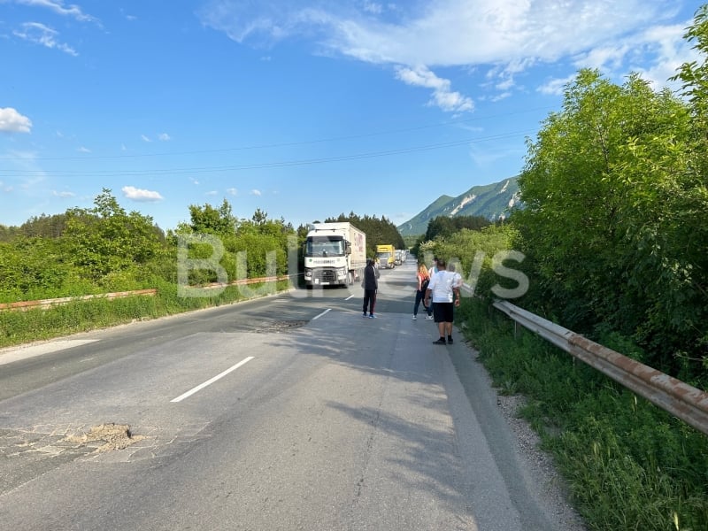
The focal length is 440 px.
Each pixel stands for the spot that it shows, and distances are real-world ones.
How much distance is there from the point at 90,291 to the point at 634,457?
14350 millimetres

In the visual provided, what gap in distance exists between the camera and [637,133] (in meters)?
5.79

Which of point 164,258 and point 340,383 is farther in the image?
point 164,258

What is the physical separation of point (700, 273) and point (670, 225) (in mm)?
561

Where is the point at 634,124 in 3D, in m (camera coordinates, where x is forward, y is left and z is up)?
(5.73, -3.61, 1.82)

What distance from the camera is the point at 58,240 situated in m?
17.2

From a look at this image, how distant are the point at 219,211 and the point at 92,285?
25.1 m

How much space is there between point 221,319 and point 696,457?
13062mm

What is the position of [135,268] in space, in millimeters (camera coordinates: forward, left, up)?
(17984, 8828, -125)

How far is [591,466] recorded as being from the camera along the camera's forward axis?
3389 millimetres

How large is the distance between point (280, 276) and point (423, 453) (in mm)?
25935

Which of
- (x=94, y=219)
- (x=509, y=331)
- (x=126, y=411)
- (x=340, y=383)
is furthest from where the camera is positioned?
(x=94, y=219)

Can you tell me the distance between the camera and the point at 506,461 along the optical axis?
3902mm

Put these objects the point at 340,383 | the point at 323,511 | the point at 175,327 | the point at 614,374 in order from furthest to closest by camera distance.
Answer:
the point at 175,327
the point at 340,383
the point at 614,374
the point at 323,511

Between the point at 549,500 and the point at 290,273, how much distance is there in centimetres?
3010

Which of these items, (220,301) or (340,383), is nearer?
(340,383)

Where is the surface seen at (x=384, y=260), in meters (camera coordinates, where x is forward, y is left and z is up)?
(62.94, -4.32, 0.69)

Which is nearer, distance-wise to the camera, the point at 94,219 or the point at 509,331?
the point at 509,331

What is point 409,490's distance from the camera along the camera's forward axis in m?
3.41

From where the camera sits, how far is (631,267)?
4.94m

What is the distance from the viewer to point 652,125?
5.55 metres

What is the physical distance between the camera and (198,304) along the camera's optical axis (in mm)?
18234

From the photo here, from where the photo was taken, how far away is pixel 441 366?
7629mm
